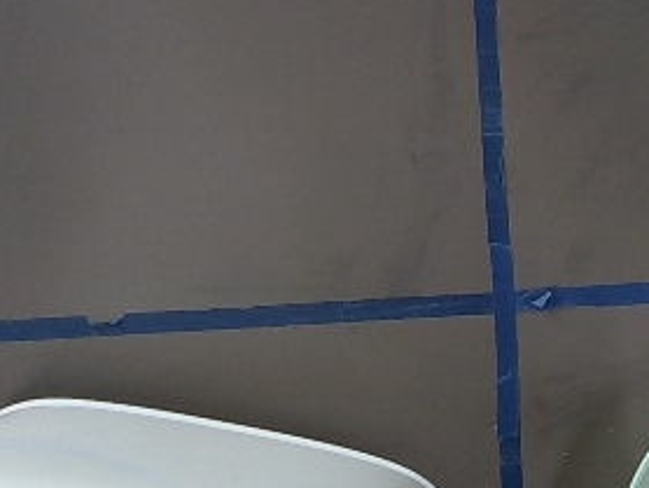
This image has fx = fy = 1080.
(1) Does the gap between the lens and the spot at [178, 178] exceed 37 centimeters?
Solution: yep
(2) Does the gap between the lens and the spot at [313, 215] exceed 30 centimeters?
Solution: yep
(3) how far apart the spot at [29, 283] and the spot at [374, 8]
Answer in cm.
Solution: about 20.3 centimeters
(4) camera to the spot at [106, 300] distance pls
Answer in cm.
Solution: about 51.2 centimeters
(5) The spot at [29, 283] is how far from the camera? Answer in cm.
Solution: about 51.6 centimeters
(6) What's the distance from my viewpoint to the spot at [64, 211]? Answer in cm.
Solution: about 51.4 centimeters
